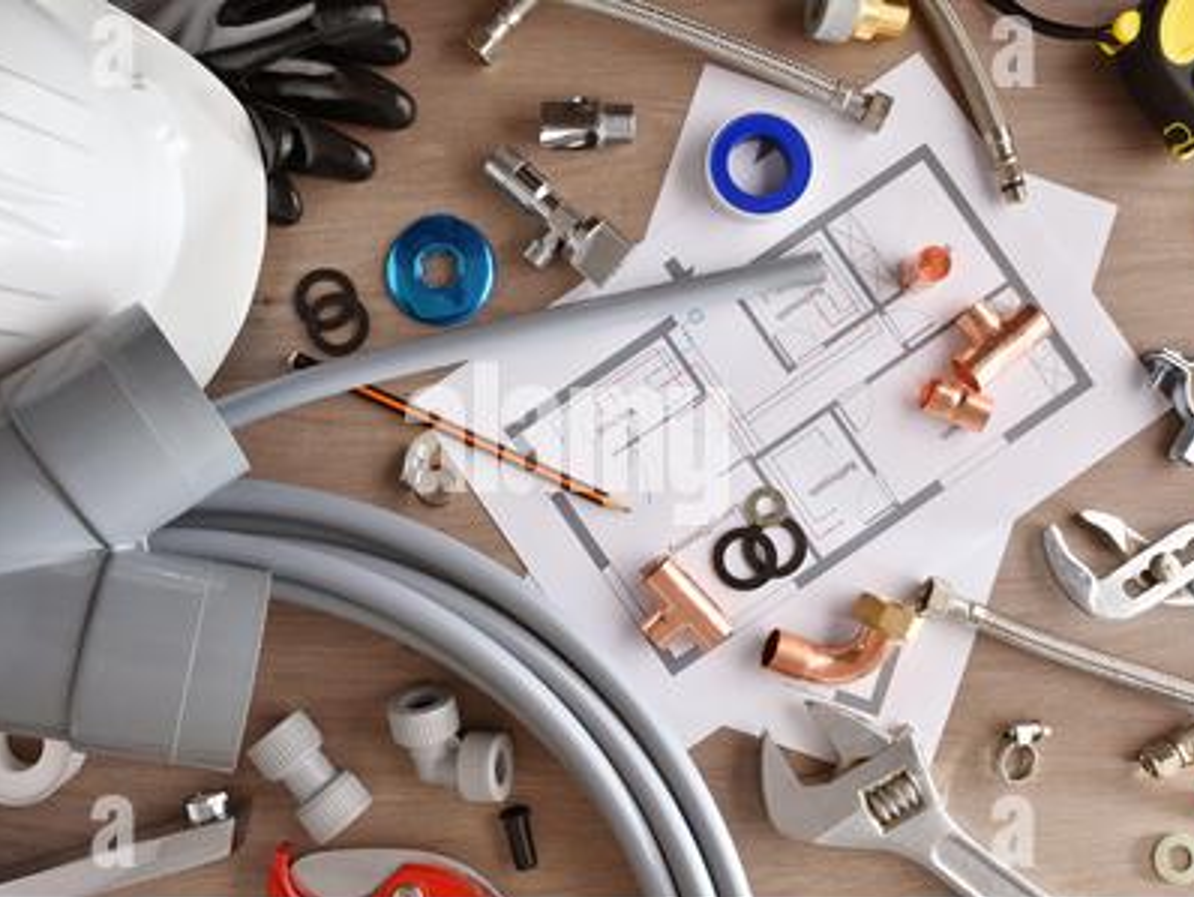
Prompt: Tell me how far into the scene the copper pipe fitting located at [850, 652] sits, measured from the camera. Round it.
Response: about 0.95 metres

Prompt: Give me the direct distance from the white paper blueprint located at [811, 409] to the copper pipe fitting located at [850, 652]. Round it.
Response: about 0.12 metres

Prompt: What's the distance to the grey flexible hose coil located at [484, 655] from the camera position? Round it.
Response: about 0.89 metres

